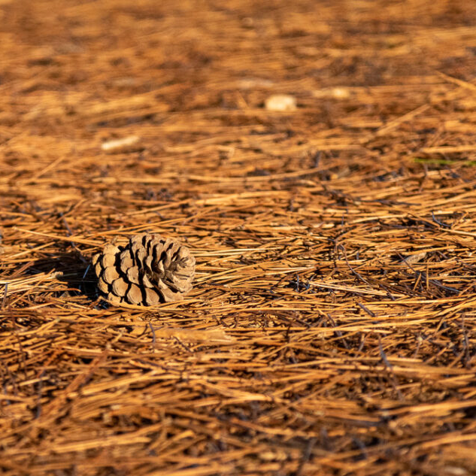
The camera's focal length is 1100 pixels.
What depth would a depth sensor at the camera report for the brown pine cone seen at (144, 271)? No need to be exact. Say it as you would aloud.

Seventy-five centimetres.

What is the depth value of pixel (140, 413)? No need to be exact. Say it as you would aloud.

Sixty-six centimetres.

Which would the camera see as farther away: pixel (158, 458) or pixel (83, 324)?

Pixel (83, 324).

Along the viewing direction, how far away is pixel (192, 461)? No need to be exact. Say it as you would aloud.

Sixty-three centimetres.

